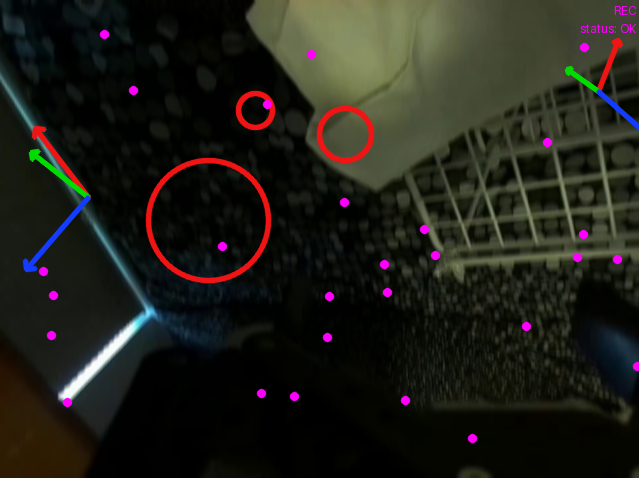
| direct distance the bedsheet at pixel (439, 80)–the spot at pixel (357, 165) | 8cm |
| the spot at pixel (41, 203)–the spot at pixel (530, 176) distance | 108cm |
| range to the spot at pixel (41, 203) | 119cm |
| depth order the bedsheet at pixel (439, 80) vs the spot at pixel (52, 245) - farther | the spot at pixel (52, 245) |
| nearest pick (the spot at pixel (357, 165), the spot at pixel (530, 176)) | the spot at pixel (357, 165) |
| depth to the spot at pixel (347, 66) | 28cm |
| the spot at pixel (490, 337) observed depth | 90cm |
